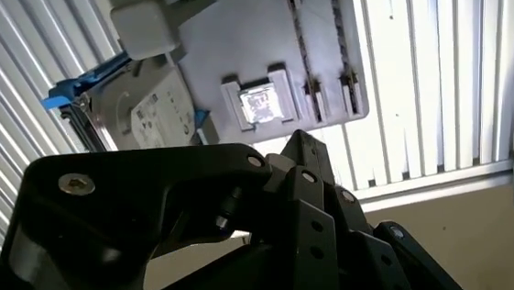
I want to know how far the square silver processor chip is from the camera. 0.36 meters
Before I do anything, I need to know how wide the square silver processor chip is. 0.04 meters
